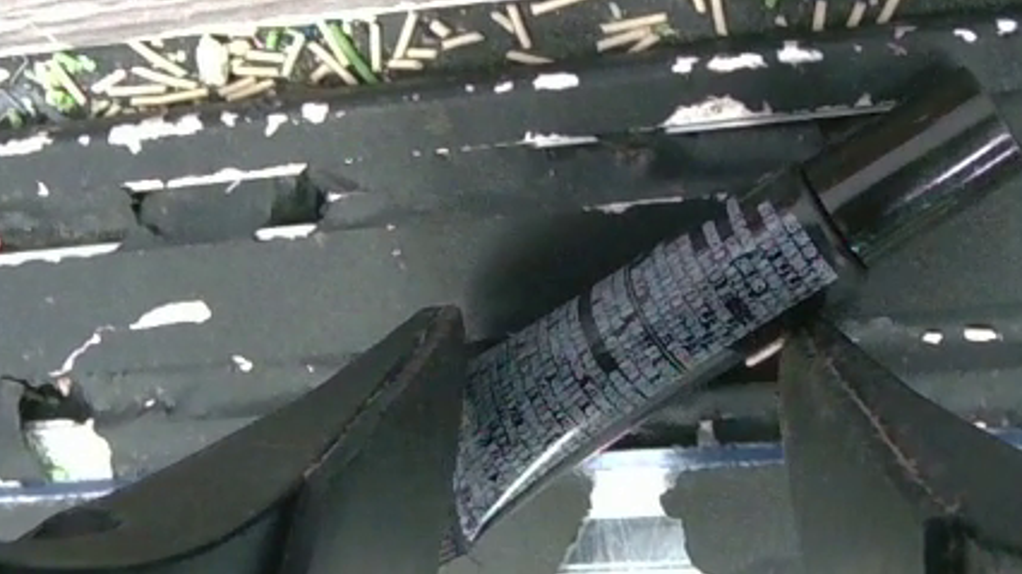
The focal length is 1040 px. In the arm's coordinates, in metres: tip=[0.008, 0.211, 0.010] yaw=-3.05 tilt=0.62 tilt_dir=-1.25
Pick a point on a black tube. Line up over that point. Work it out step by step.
Black tube: pixel (675, 318)
Where the gripper would land: (616, 337)
Offset right in the image ≈ 0.010 m
Offset up in the image ≈ 0.007 m
Image right, in the arm's axes = (cos(yaw), sin(yaw)) = (cos(-3.05), sin(-3.05)) = (-0.996, -0.091)
Image up, in the arm's axes = (-sin(yaw), cos(yaw)) = (0.091, -0.996)
Move = offset right * image right + offset up * image up = 0.010 * (-0.996, -0.091) + 0.007 * (0.091, -0.996) = (-0.009, -0.008) m
Target = tip + move = (0.008, 0.211) + (-0.009, -0.008) = (-0.001, 0.203) m
Distance to move = sqrt((-0.009)^2 + (-0.008)^2) = 0.012 m
Already lined up (within 0.02 m)? 0.012 < 0.02, so yes
